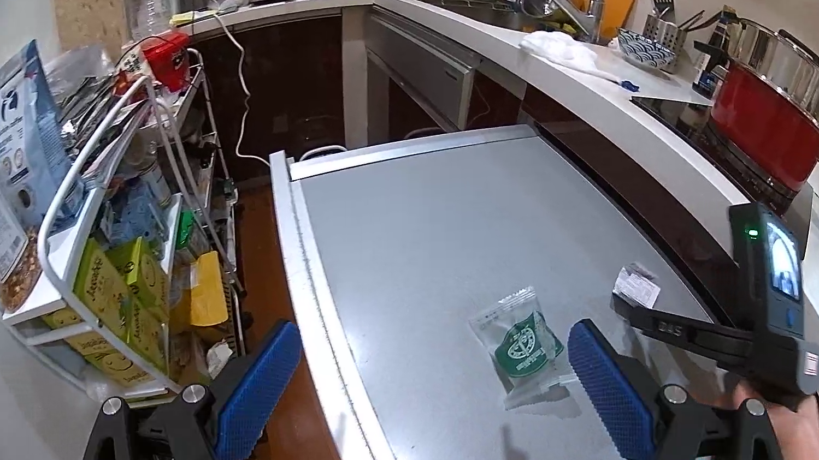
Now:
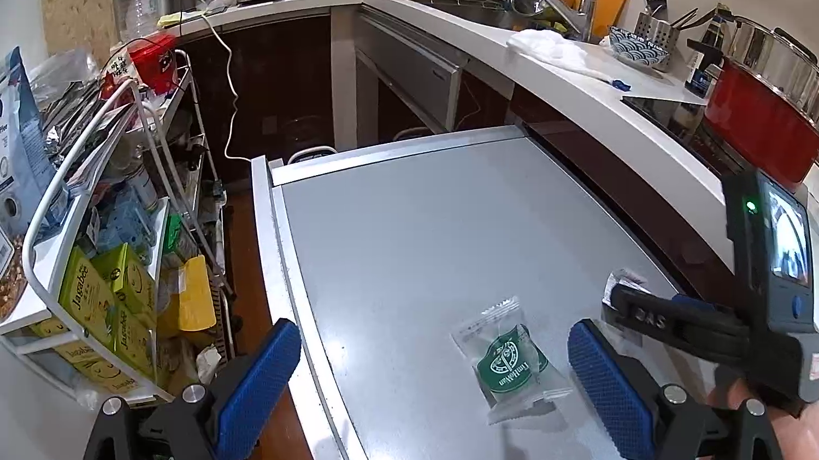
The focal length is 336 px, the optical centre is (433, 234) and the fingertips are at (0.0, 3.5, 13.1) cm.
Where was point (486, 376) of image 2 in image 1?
[503, 362]
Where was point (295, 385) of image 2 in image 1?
[318, 373]
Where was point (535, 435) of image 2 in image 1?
[549, 422]
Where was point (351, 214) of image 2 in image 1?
[369, 208]
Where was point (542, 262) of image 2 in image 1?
[555, 254]
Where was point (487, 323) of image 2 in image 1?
[503, 312]
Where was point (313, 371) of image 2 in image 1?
[335, 358]
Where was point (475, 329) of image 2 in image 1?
[492, 317]
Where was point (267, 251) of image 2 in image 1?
[288, 242]
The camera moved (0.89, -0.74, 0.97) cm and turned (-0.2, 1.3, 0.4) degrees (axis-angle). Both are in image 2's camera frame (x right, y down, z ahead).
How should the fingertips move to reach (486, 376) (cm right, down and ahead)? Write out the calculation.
Match in image 1: (503, 362)
Lens distortion: too large to triangulate
Estimated depth ≈ 20.8 cm
Right of the camera ≈ 3.5 cm
Down from the camera ≈ 9.5 cm
From the fingertips = (right, down, depth) - fingertips = (3.5, 9.5, 20.8) - (0.0, 3.5, 13.1) = (3.5, 6.0, 7.7) cm
Between the fingers? no
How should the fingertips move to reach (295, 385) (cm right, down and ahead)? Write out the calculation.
Match in image 1: (318, 373)
Lens distortion: too large to triangulate
Estimated depth ≈ 18.9 cm
Right of the camera ≈ -8.9 cm
Down from the camera ≈ 9.8 cm
From the fingertips = (right, down, depth) - fingertips = (-8.9, 9.8, 18.9) - (0.0, 3.5, 13.1) = (-8.9, 6.3, 5.8) cm
Between the fingers? no
